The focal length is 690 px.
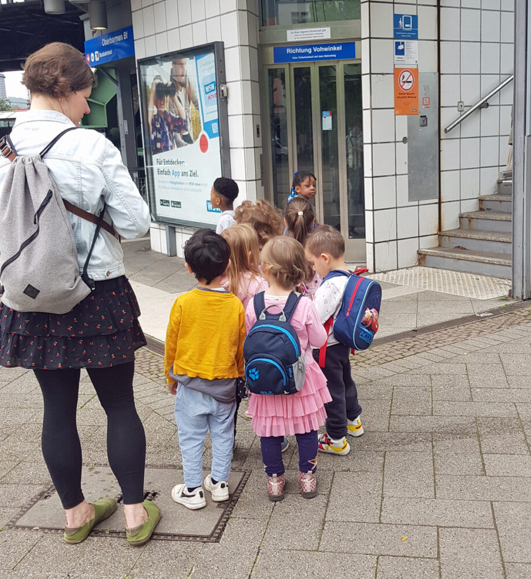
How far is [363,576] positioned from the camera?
261 centimetres

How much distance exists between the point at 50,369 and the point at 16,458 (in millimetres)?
1448

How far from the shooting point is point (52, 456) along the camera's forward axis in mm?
2815

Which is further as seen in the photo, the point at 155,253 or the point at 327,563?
the point at 155,253

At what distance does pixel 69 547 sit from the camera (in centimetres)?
295

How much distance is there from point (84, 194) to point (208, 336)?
875 mm

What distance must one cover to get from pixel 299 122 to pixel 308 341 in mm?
5915

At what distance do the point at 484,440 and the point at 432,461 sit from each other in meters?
0.40

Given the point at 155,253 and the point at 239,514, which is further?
the point at 155,253

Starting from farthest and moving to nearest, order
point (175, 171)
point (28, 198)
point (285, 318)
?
point (175, 171) > point (285, 318) > point (28, 198)

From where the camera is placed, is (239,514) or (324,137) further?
(324,137)

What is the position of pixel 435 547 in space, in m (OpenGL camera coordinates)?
(0.69, -1.04, -2.78)

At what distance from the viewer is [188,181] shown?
30.7 feet

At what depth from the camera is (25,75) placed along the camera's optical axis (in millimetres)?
2637

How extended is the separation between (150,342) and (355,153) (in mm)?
3833

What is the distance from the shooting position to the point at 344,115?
8.39 meters

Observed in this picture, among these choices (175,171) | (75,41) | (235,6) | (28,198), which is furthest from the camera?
(75,41)

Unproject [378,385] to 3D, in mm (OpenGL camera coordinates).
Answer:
(771, -654, -4691)

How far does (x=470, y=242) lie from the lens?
8.07m

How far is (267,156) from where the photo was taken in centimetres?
883

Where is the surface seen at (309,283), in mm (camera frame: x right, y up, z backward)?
(259, 34, -4031)

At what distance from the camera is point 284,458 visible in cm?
371

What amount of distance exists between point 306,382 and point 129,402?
0.83 m
